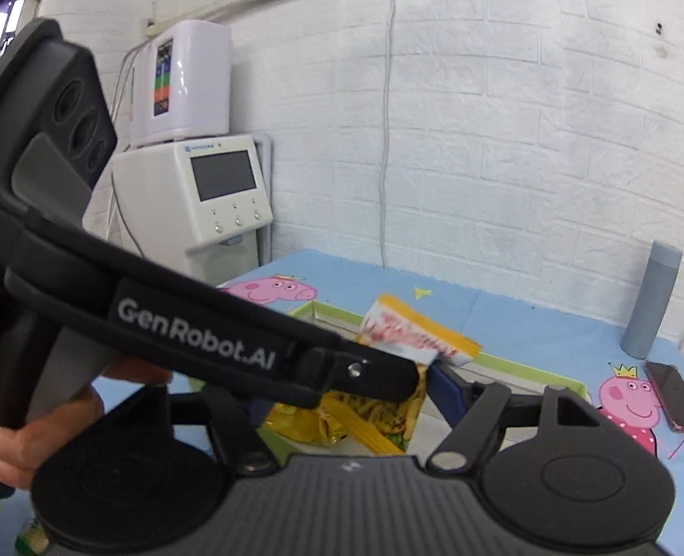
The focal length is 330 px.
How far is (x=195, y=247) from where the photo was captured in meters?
0.63

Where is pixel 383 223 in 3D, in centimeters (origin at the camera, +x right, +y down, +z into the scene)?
(8.3, -11.0, 65.6)

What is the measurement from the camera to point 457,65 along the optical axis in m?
0.47

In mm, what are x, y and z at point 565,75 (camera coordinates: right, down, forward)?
(366, -340, 375)

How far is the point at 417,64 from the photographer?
50.7 cm

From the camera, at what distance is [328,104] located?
2.063 ft

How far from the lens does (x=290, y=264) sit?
27.42 inches

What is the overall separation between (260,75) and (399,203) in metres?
0.48

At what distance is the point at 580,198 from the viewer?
0.44 meters

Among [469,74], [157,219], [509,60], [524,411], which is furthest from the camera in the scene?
[157,219]

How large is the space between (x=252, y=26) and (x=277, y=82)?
21.1cm

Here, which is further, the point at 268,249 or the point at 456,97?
the point at 268,249

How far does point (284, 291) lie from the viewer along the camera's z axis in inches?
22.81

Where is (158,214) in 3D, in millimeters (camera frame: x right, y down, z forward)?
(-423, -148, 664)

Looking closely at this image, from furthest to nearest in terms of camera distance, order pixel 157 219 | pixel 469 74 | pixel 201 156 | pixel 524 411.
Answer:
pixel 157 219 > pixel 201 156 > pixel 469 74 > pixel 524 411

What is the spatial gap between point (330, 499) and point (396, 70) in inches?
25.89

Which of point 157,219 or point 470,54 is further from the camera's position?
point 157,219

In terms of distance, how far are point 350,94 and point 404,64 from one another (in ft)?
0.42

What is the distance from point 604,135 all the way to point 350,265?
55.9 cm

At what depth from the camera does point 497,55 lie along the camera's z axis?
0.43 meters

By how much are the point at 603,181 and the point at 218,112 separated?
0.79 m

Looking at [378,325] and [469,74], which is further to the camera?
[469,74]

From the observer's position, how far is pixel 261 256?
854mm
